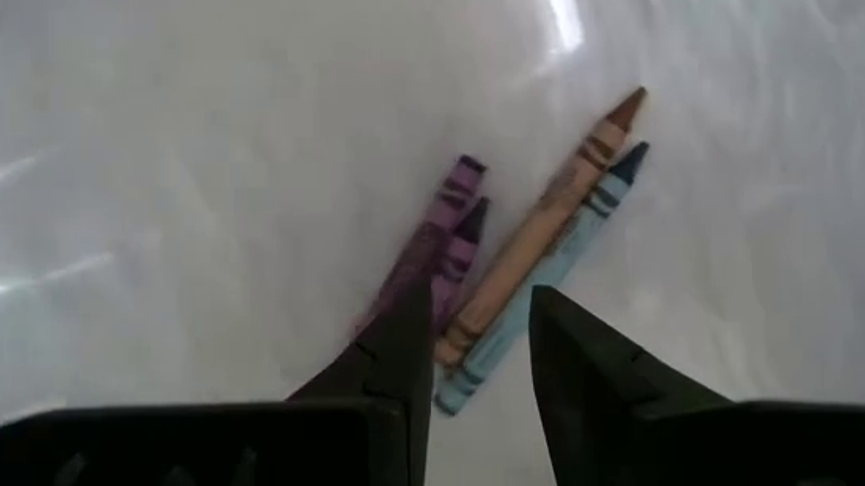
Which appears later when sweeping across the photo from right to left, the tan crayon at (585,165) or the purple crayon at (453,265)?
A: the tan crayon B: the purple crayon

B

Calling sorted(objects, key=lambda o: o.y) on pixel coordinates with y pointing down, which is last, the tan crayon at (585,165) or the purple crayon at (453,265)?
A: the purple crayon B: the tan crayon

A

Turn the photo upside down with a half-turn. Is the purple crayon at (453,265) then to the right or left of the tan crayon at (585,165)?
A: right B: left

A

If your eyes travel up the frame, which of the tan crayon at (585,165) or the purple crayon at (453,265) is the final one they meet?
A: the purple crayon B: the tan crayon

B

